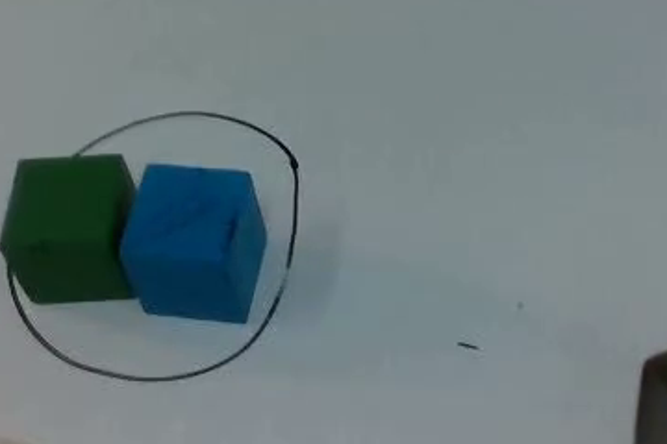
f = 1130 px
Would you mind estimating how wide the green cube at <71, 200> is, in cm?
Somewhere near 5.1 centimeters.
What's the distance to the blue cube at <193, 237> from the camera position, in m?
I'd estimate 0.478 meters.
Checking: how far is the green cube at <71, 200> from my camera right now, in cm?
Estimated at 50.3 centimeters.
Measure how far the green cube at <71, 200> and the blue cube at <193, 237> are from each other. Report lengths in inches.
Somewhere around 2.5 inches.
